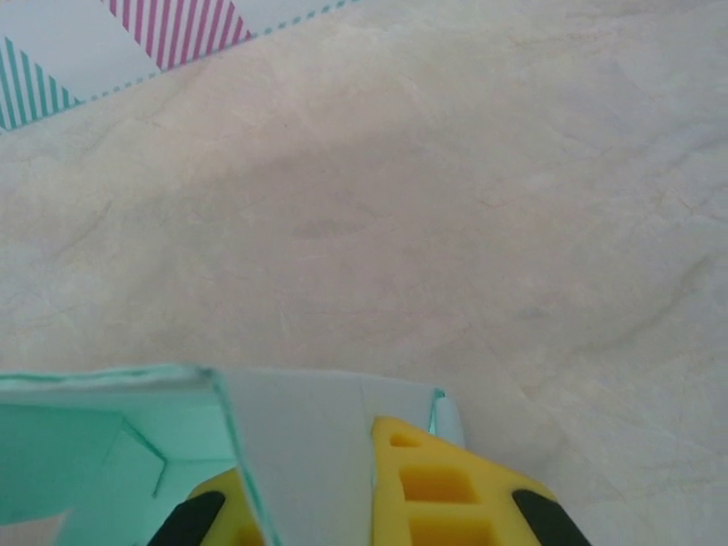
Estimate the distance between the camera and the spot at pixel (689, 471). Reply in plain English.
Maybe 6.2 inches.
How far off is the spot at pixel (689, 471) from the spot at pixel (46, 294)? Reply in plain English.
Somewhere around 14.4 inches.
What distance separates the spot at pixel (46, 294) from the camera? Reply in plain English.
Looks like 11.8 inches.
